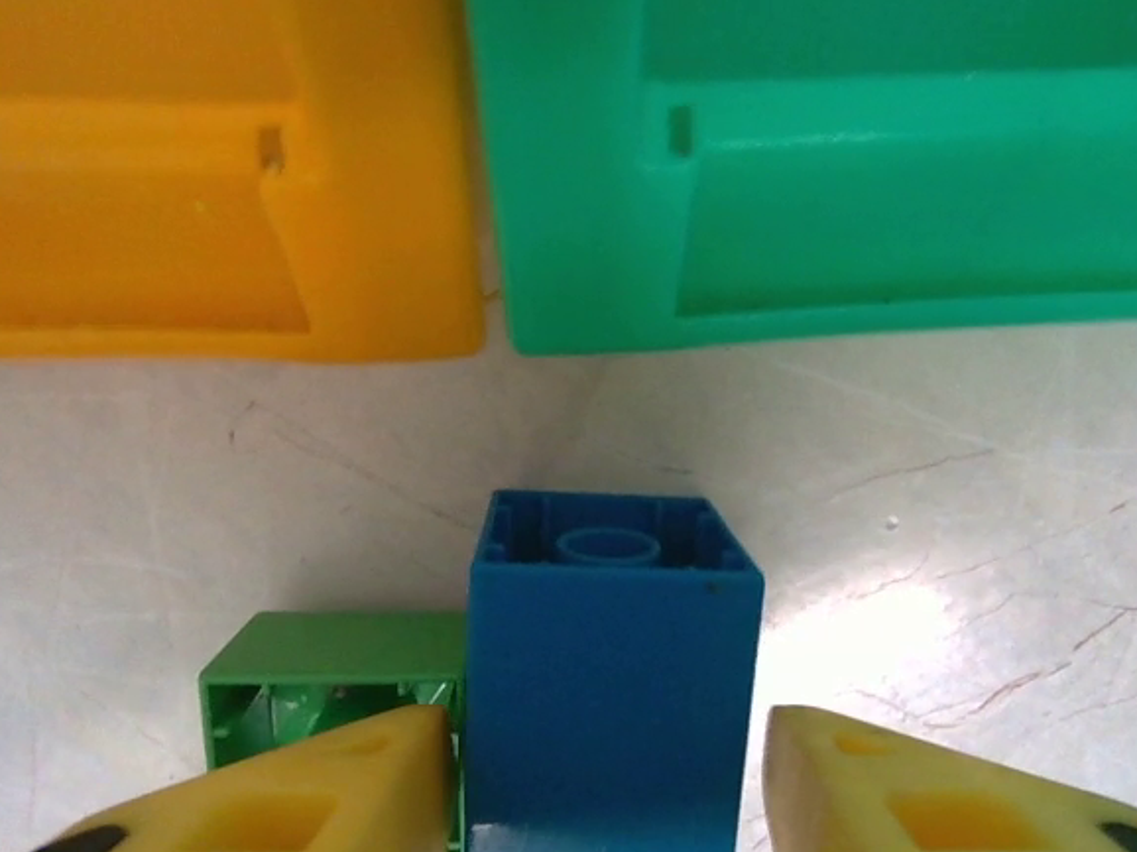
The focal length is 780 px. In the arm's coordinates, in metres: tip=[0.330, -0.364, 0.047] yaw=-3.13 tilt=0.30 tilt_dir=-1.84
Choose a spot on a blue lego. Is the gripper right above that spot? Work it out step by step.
Blue lego: pixel (612, 610)
Spot straight below the gripper: (610, 747)
Offset right in the image ≈ 0.000 m
Offset up in the image ≈ 0.020 m
Image right, in the arm's axes = (cos(yaw), sin(yaw)) = (cos(-3.13), sin(-3.13)) = (-1.000, -0.012)
Image up, in the arm's axes = (-sin(yaw), cos(yaw)) = (0.012, -1.000)
Move = offset right × image right + offset up × image up = 0.000 × (-1.000, -0.012) + 0.020 × (0.012, -1.000) = (0.000, -0.020) m
Target = tip + move = (0.330, -0.364) + (0.000, -0.020) = (0.330, -0.384) m
Length of the move = √(0.000² + (-0.020)²) = 0.02000 m
Lined up (within 0.02 m)? 0.02000 ≥ 0.02, so no
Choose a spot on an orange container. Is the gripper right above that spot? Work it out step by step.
Orange container: pixel (229, 168)
Spot straight below the gripper: (610, 747)
Offset right in the image ≈ -0.030 m
Offset up in the image ≈ 0.062 m
Image right, in the arm's axes = (cos(yaw), sin(yaw)) = (cos(-3.13), sin(-3.13)) = (-1.000, -0.012)
Image up, in the arm's axes = (-sin(yaw), cos(yaw)) = (0.012, -1.000)
Move = offset right × image right + offset up × image up = -0.030 × (-1.000, -0.012) + 0.062 × (0.012, -1.000) = (0.031, -0.062) m
Target = tip + move = (0.330, -0.364) + (0.031, -0.062) = (0.361, -0.426) m
Length of the move = √(0.031² + (-0.062)²) = 0.069 m
Lined up (within 0.02 m)? 0.069 ≥ 0.02, so no
